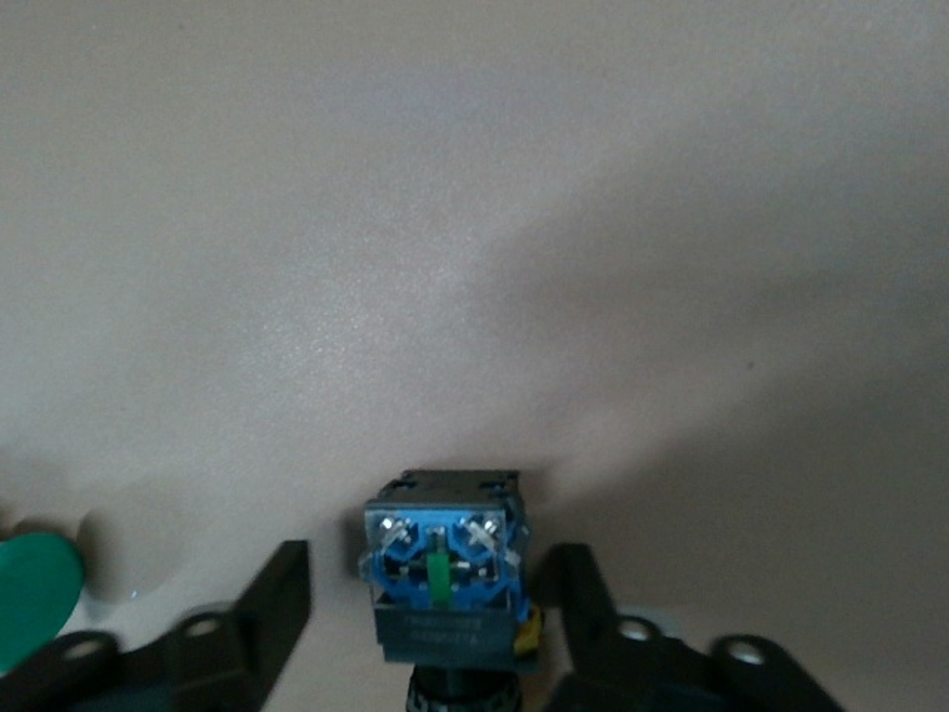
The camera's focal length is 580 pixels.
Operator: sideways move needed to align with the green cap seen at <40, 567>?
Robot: 117 mm to the left.
